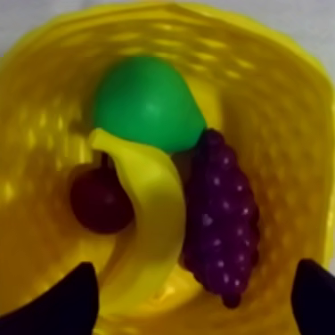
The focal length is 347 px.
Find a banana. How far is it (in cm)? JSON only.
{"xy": [148, 215], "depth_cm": 22.8}
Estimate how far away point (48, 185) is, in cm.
22.6
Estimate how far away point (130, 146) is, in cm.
21.6
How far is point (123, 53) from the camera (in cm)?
21.1
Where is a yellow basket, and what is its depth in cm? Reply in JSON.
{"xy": [24, 133], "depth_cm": 19.7}
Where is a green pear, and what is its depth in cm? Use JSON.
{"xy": [143, 102], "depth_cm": 21.1}
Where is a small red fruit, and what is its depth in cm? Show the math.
Location: (99, 200)
Endpoints: (85, 173), (114, 232)
Size in pixels = √((114 − 85)² + (232 − 173)²) = 66 px
Physical size ≈ 4.8 cm
Distance from the camera = focal length × physical size / size in pixels = 347 × 4.8 / 66 = 25.2 cm
